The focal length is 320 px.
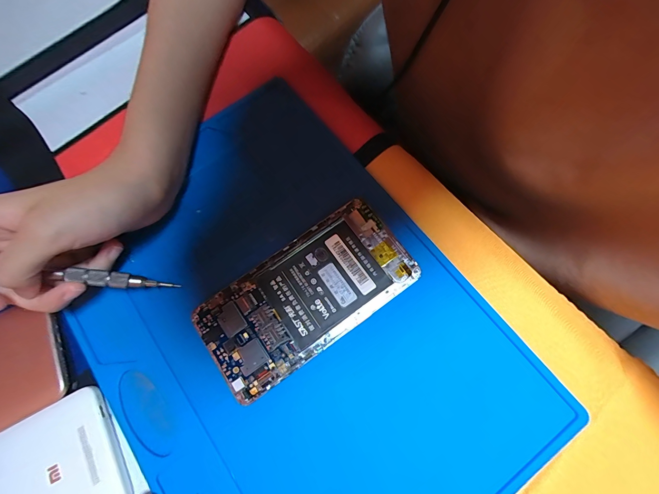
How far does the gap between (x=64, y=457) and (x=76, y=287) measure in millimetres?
99

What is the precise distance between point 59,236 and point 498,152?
31.5cm

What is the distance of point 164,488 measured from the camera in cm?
18.5

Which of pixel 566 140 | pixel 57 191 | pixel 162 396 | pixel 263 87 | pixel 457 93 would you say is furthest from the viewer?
pixel 457 93

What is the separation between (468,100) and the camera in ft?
1.07

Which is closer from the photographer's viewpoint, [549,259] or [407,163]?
[407,163]

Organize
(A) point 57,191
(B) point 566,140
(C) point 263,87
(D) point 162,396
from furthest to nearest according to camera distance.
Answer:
(C) point 263,87 > (B) point 566,140 > (D) point 162,396 > (A) point 57,191

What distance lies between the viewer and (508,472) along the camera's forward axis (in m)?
0.18

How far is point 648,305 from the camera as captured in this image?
0.624 ft

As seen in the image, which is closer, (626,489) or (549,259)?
(626,489)

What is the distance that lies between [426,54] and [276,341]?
28.6cm

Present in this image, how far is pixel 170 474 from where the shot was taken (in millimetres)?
187

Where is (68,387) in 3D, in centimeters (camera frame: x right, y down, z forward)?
(-16.4, 8.8, 19.9)

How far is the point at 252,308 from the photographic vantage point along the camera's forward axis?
20.6cm

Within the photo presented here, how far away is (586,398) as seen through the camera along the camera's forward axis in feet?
0.63

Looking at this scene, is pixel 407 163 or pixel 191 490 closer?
pixel 191 490

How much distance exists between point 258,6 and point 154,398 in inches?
13.43

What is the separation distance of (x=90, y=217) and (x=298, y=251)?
118 millimetres

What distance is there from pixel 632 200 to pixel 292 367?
0.784ft

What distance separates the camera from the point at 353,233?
0.22 metres

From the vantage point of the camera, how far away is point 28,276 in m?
0.17

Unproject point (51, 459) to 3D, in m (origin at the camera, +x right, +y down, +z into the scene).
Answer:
(-0.163, 0.125, 0.186)

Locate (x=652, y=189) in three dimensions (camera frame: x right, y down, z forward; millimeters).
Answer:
(191, -34, 188)
